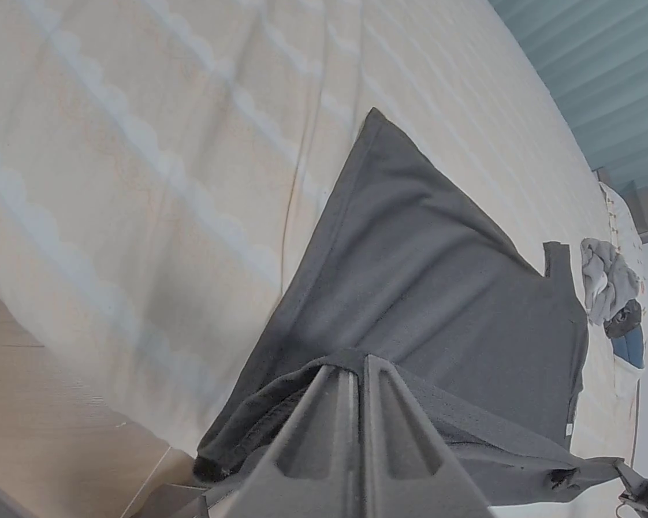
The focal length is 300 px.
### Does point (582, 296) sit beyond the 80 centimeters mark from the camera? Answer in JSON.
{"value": false}

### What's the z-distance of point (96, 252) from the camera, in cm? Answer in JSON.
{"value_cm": 14.1}

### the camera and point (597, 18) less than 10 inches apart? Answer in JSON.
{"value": false}

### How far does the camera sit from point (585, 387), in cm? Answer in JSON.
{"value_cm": 46.5}

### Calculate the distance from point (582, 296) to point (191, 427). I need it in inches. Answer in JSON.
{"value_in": 29.1}

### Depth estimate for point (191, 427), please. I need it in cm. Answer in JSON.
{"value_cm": 15.9}

